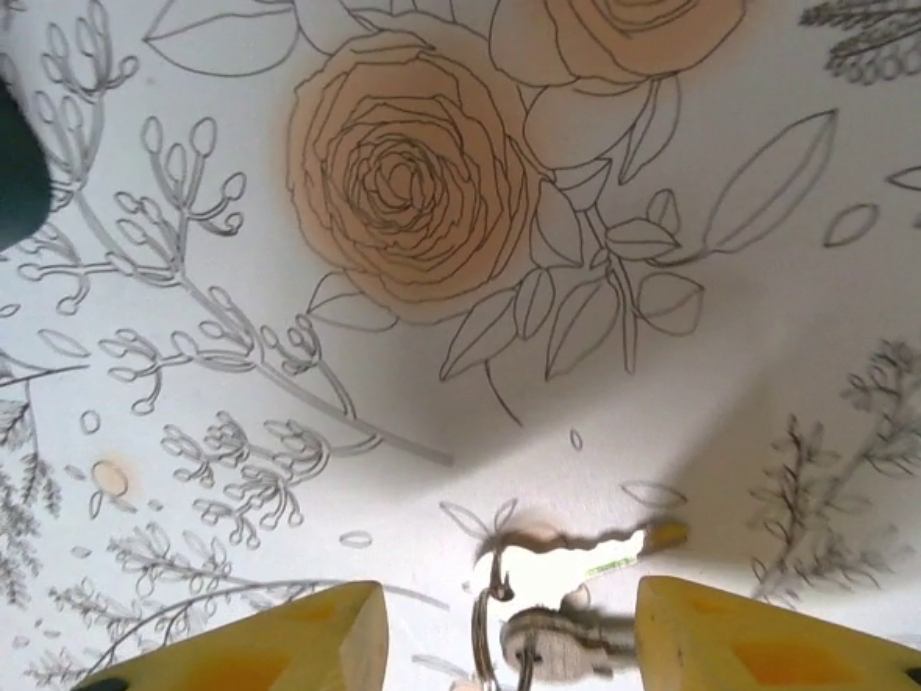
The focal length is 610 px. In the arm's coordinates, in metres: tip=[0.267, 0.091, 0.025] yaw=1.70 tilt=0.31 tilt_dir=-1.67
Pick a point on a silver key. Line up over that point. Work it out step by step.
Silver key: at (573, 651)
Going straight down, the gripper lands at: (536, 547)
Error right in the image ≈ 0.007 m
Error up in the image ≈ -0.022 m
Image right, in the arm's axes = (cos(yaw), sin(yaw)) = (cos(1.70), sin(1.70)) = (-0.129, 0.992)
Image up, in the arm's axes = (-sin(yaw), cos(yaw)) = (-0.992, -0.129)
Move = error right * image right + error up * image up = 0.007 * (-0.129, 0.992) + (-0.022) * (-0.992, -0.129) = (0.021, 0.010) m
Goal = tip + move = (0.267, 0.091) + (0.021, 0.010) = (0.288, 0.101) m
Length of the move = sqrt(0.021^2 + 0.010^2) = 0.023 m
Lined up to begin with (within 0.02 m)? 0.023 >= 0.02, so no
